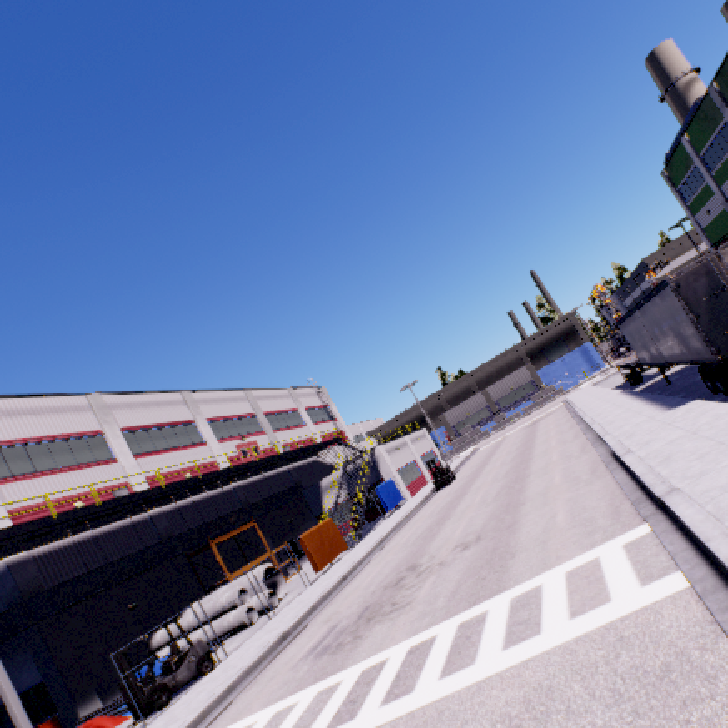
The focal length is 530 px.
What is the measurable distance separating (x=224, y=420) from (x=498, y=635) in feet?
120

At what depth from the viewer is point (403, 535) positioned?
24.5m

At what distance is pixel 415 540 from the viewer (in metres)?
21.0

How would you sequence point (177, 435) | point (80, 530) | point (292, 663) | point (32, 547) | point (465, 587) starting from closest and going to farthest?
point (465, 587), point (292, 663), point (32, 547), point (80, 530), point (177, 435)

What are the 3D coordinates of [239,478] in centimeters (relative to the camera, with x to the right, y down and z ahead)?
(-872, 844, 3875)

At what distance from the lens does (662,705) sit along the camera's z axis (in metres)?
4.18

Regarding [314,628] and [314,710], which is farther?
[314,628]

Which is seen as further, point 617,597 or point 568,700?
point 617,597

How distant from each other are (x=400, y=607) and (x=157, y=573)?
809 inches

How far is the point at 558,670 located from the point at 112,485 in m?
28.7

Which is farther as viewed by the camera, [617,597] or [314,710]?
[314,710]

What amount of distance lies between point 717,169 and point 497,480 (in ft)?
116

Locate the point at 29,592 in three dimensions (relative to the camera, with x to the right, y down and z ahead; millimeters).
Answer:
(-13486, 9449, 22631)

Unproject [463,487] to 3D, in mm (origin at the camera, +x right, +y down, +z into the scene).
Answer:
(5923, 7305, 30102)

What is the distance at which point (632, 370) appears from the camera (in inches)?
1311

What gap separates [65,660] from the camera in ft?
72.5

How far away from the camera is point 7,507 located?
959 inches

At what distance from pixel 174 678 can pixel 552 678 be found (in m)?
15.4

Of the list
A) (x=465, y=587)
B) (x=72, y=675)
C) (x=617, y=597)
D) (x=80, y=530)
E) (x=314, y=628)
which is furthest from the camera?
(x=80, y=530)

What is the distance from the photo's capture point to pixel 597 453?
16.9m

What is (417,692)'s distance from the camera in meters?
7.31

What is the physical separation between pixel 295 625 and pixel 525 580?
406 inches

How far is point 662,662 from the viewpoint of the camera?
187 inches
